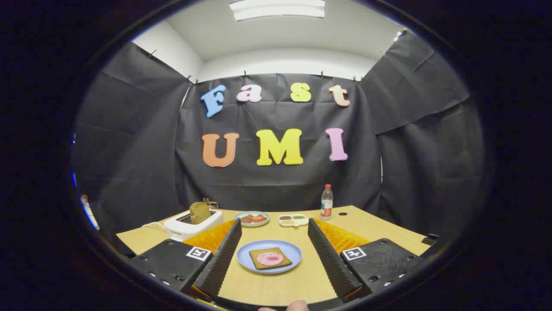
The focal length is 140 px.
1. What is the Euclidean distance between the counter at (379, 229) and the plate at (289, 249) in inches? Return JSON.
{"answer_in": 17.1}
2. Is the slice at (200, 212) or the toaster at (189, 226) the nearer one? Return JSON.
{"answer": "toaster"}
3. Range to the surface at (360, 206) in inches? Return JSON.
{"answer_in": 38.9}
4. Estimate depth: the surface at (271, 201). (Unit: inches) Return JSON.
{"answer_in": 39.3}
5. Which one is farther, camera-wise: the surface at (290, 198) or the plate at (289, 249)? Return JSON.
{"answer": "surface at (290, 198)"}
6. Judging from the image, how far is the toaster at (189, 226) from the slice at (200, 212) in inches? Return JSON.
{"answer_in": 3.1}
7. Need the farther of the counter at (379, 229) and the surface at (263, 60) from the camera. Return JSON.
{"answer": "surface at (263, 60)"}
